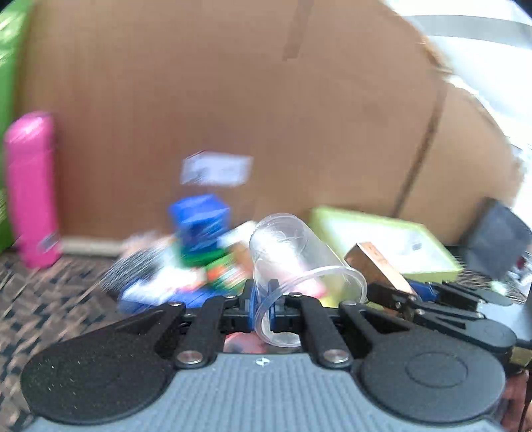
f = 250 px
(1) The blue box @ 200,218 — how wide is it in reality? I need it in centimetres. No need to be exact.
Solution: 7 cm
(2) Could you estimate how far the blue box @ 200,218 is from the camera? I need it in centimetres. No need to be exact.
Solution: 28 cm
